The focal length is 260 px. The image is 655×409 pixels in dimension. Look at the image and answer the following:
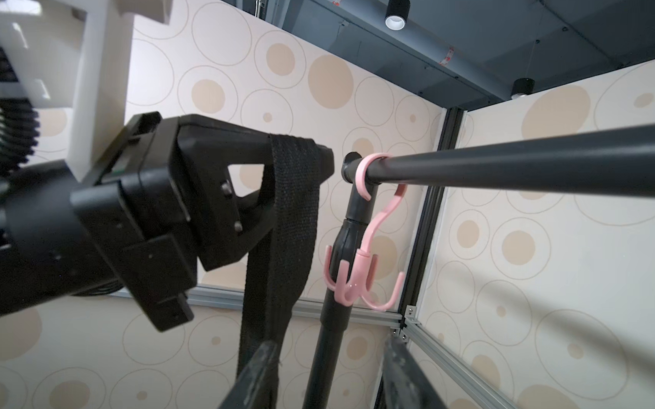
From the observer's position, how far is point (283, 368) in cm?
8.6

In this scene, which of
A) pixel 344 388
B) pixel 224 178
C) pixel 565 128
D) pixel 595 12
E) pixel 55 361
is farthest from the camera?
pixel 595 12

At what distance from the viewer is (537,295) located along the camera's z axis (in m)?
0.412

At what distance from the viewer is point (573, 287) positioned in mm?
371

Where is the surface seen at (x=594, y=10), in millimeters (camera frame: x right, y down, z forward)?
(2464, -1664, 2339)

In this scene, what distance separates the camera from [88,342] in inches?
18.46

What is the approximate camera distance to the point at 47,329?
44.9cm

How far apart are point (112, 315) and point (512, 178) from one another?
631 mm

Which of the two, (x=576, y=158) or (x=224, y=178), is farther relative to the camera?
(x=224, y=178)

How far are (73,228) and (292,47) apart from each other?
1.702ft

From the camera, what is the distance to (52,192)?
0.101 metres

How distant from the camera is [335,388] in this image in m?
0.644

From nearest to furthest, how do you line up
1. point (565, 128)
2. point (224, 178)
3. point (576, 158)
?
point (576, 158) < point (224, 178) < point (565, 128)

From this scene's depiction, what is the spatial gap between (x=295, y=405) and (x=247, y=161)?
0.677 m

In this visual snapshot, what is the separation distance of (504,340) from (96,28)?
59.3cm

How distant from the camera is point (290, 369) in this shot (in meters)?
0.598

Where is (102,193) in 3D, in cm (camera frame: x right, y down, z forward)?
(-7.0, -0.3, 8.1)

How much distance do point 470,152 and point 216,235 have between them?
12.7cm

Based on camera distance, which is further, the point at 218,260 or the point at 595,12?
the point at 595,12

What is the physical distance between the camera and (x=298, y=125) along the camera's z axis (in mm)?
543

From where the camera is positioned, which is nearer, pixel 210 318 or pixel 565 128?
pixel 565 128

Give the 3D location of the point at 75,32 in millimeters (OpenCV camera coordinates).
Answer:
(-88, -56, 91)

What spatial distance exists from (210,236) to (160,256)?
33 millimetres
